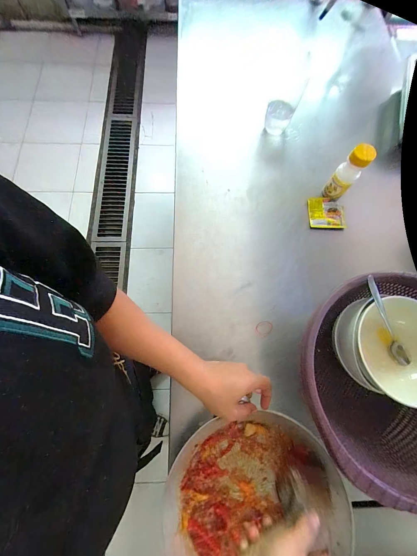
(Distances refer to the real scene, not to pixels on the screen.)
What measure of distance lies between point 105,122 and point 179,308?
157.8 centimetres

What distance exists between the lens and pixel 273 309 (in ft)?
1.636

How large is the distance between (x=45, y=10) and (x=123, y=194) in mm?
1322

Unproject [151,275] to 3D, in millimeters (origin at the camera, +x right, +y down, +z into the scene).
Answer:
(-327, -16, 1341)

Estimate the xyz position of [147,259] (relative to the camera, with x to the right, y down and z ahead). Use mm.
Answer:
(-360, -111, 1366)

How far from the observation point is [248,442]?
419 mm

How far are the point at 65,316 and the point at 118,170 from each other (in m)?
1.582

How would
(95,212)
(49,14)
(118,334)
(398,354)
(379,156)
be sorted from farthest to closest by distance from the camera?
(49,14)
(95,212)
(379,156)
(398,354)
(118,334)

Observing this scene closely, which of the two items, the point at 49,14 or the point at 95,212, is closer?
the point at 95,212

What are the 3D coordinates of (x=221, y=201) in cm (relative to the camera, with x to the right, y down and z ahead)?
(3.3, -18.8, 56.9)

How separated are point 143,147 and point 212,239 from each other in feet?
4.335

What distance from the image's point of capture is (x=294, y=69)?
1.114m

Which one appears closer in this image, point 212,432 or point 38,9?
point 212,432

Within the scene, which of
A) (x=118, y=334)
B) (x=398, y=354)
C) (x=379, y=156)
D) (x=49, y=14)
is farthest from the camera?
(x=49, y=14)

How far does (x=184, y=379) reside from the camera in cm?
33.2

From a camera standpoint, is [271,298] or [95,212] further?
[95,212]

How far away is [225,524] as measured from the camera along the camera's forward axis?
14.72 inches

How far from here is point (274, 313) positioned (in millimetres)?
497

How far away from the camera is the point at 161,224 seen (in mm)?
1497

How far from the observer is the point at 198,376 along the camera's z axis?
0.330m

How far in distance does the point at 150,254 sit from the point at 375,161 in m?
1.095

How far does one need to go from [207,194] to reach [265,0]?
747 mm

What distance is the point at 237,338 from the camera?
0.479 meters
